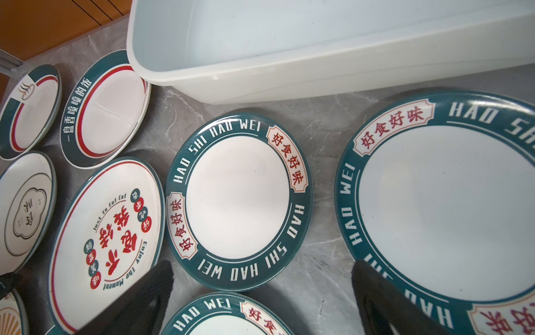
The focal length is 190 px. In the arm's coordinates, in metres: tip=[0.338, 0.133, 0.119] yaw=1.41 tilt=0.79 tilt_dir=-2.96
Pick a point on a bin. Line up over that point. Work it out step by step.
Bin: at (289, 73)
Spot straight below the gripper: (290, 244)
Error right in the image ~ 0.014 m
Error up in the image ~ 0.133 m
Image right, in the arm's axes = (cos(yaw), sin(yaw)) = (cos(1.41), sin(1.41)) = (0.160, 0.987)
Image up, in the arm's axes = (-sin(yaw), cos(yaw)) = (-0.987, 0.160)
Move = error right * image right + error up * image up = 0.014 * (0.160, 0.987) + 0.133 * (-0.987, 0.160) = (-0.129, 0.035) m
New position = tip + move = (0.338, 0.133) + (-0.129, 0.035) = (0.209, 0.168) m
Length of the move = sqrt((-0.129)**2 + 0.035**2) = 0.134 m
Lined up before the move (within 0.02 m)? 0.134 >= 0.02, so no
